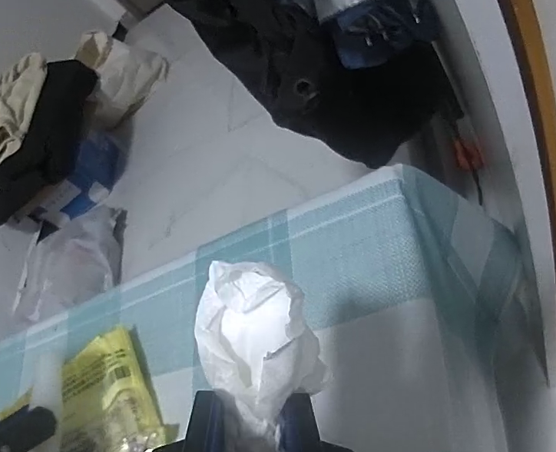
1. distance from camera to point column 14, row 161? Tell me briefly.
109.4 cm, roughly.
2. What's the distance from my viewpoint to point column 220, row 374? Tell me briefly.
Close to 11.4 cm.
3. Between point column 270, row 8 and point column 527, row 206, what's closest to the camera? Tell me briefly.
Point column 527, row 206, it seems.
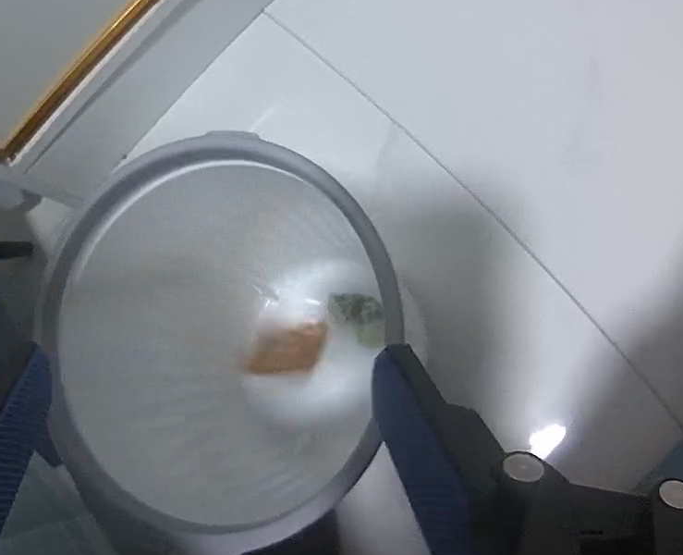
4. distance from camera to point column 192, row 80? Tell me briefly.
54.3 cm, roughly.
5. What's the distance from my viewpoint to point column 333, row 497? Tell me briefly.
Close to 22.1 cm.
6. Between point column 103, row 489 and point column 559, row 131, what's closest to the camera? Tell me briefly.
Point column 103, row 489, it seems.
